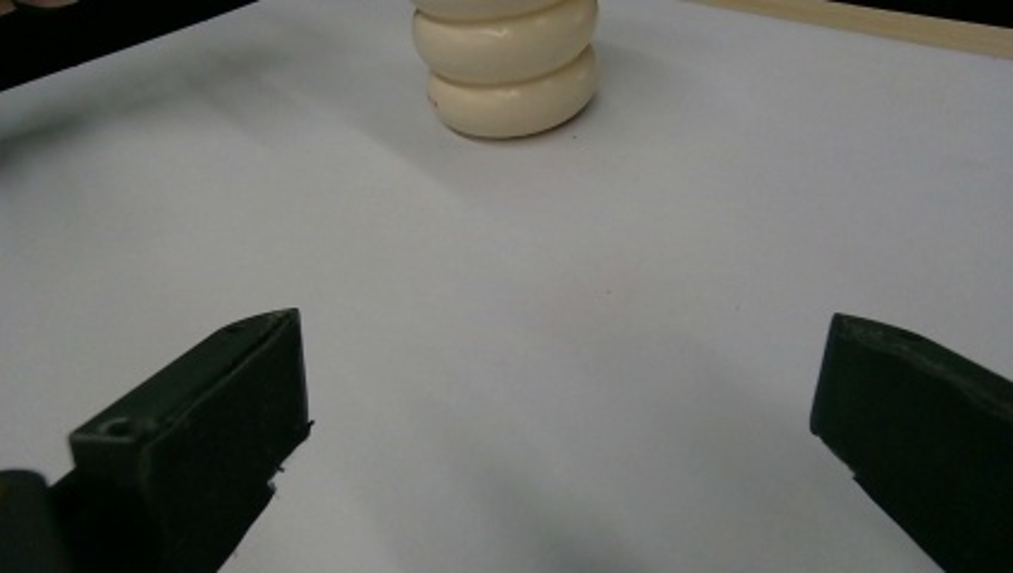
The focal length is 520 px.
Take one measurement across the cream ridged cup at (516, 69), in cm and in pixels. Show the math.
True span ≈ 9.0 cm
Endpoints: (431, 69), (596, 69)
Span in pixels = 596 - 431 = 165 px
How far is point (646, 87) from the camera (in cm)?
31.5
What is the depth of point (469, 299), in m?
0.22
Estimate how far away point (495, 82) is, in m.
0.27
